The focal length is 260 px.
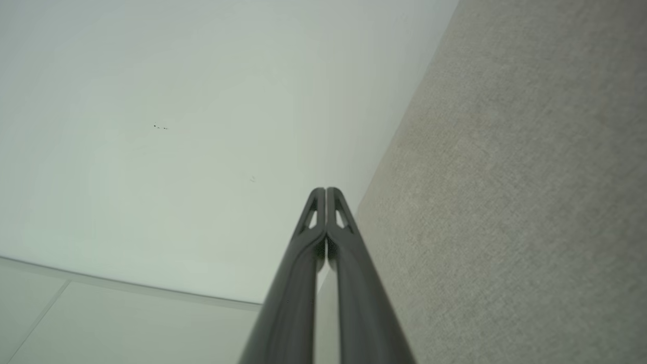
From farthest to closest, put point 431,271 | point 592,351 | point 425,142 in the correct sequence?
point 425,142 → point 431,271 → point 592,351

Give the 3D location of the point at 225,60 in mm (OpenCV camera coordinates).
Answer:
(-204, -253, 523)

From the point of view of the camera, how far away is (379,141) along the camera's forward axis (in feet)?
2.096

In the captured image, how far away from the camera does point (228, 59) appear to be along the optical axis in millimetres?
523

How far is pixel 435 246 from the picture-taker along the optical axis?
0.767 ft

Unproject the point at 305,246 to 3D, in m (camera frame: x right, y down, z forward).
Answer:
(-0.005, 0.019, 0.077)

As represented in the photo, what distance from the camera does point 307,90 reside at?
57.6 centimetres

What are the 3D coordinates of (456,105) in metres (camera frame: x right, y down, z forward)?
(0.136, -0.078, 0.258)

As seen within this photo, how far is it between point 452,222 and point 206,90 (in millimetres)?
542

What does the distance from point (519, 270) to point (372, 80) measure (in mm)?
504

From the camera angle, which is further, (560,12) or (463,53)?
(463,53)

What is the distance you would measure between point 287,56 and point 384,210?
1.276 feet

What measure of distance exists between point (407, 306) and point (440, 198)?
11.1cm

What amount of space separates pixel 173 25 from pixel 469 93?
0.538 metres

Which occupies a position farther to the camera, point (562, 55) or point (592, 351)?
point (562, 55)

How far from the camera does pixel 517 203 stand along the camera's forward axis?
0.165 m

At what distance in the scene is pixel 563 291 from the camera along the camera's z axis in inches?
5.06

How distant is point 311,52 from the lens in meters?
0.538

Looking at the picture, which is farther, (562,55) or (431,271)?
(431,271)

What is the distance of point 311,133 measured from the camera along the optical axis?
2.044ft

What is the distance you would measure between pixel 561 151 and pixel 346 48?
1.583ft

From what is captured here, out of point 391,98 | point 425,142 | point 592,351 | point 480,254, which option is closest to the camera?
point 592,351

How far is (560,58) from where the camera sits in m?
0.157
